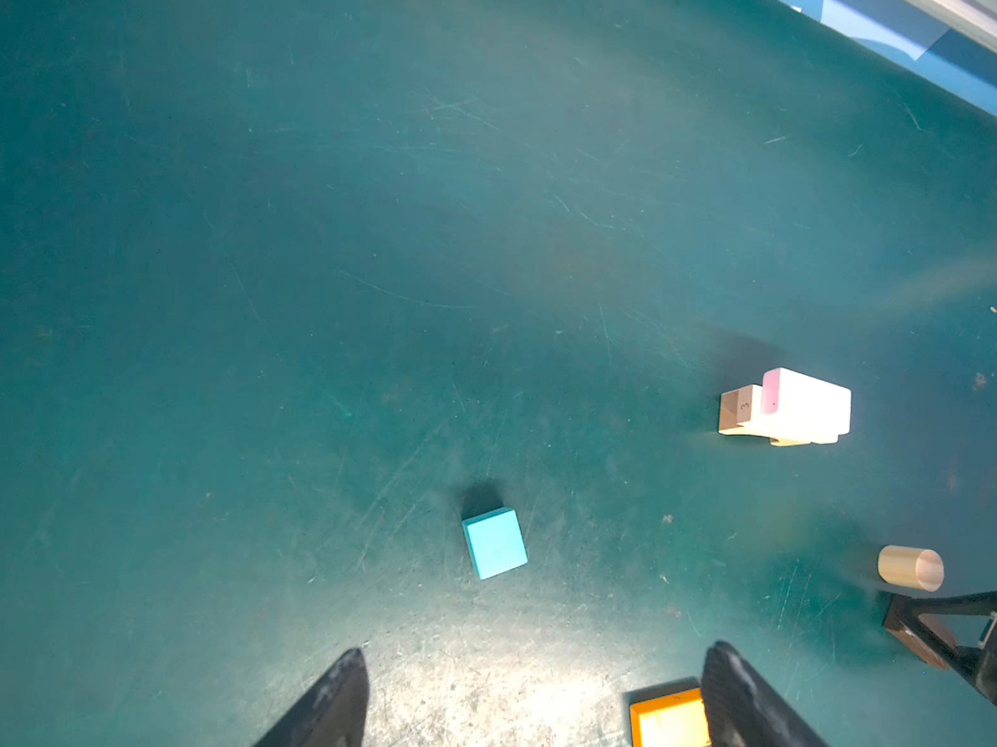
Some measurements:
how much do we shift the wrist sideways to center the fingers on the teal cube
(A) 0.020 m to the right
(B) 0.020 m to the left
(B) 0.020 m to the left
Report the distance the teal cube lies ahead of the fingertips along the gripper's heading.
(A) 0.014 m
(B) 0.029 m
(C) 0.133 m
(D) 0.062 m
(C) 0.133 m
